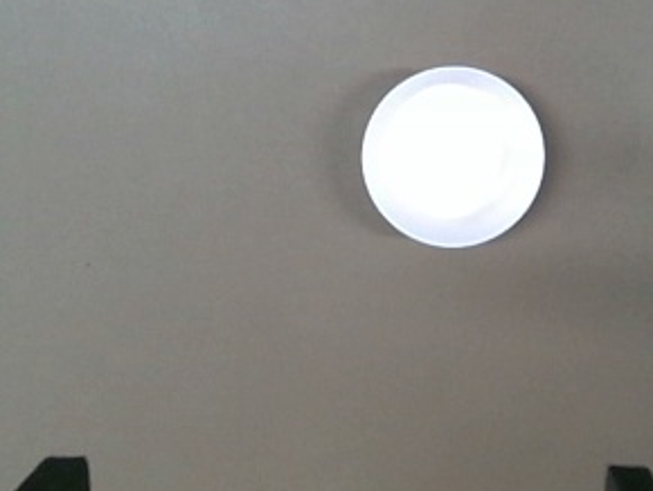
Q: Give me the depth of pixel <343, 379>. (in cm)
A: 64.8
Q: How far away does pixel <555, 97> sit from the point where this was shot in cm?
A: 58.9
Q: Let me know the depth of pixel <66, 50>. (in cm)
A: 61.7
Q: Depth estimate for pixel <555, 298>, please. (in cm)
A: 61.9
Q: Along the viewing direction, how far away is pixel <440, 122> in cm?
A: 59.9
